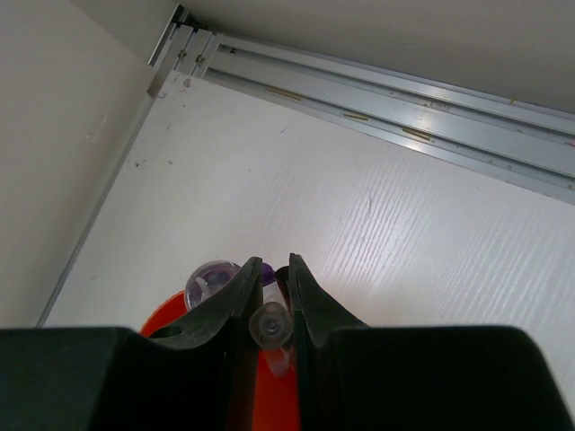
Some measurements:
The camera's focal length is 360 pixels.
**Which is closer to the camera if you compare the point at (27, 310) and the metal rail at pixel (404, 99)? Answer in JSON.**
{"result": "metal rail at pixel (404, 99)"}

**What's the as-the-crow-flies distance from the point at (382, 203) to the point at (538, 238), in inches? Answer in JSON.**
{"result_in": 4.2}

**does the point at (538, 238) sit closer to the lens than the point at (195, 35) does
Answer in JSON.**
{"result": true}

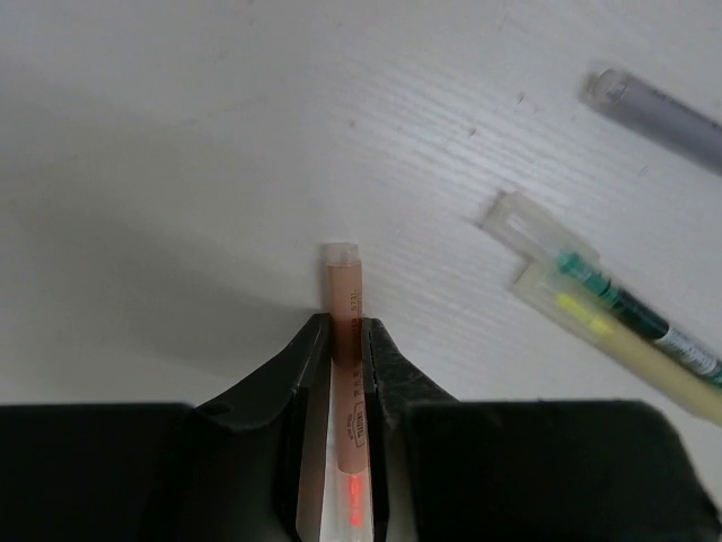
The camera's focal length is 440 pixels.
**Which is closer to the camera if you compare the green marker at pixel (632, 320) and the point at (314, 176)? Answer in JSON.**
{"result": "point at (314, 176)"}

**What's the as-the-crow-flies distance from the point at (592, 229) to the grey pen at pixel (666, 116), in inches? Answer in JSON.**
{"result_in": 1.7}

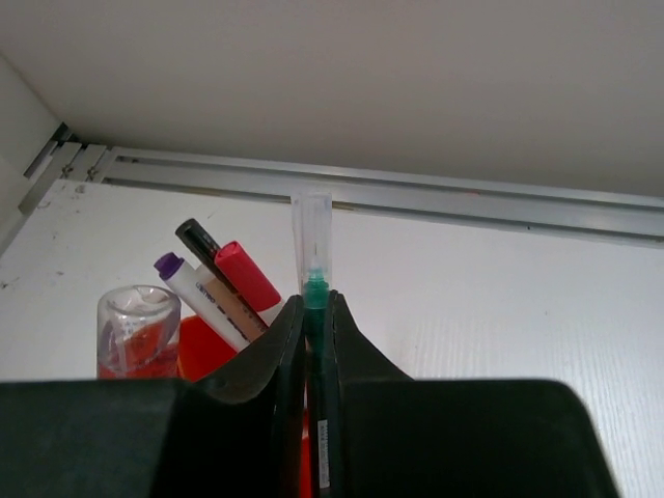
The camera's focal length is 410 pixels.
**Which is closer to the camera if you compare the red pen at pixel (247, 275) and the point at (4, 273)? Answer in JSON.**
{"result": "red pen at pixel (247, 275)"}

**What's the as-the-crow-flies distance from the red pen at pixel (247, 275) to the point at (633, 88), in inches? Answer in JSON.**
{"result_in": 11.5}

